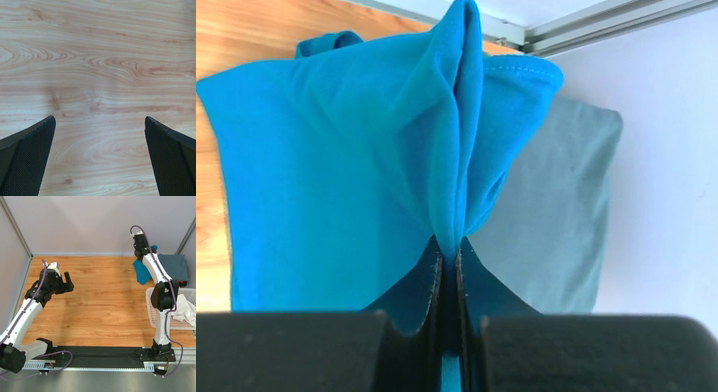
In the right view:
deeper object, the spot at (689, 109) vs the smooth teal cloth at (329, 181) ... the spot at (689, 109)
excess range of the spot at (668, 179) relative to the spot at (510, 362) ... 35.5 cm
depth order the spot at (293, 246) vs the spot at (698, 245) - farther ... the spot at (698, 245)
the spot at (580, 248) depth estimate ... 37.0 cm
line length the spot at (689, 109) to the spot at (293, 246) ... 37.1 cm
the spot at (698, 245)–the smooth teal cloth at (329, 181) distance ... 34.5 cm
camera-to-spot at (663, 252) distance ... 39.5 cm
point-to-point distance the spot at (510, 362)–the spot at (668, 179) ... 41.4 cm
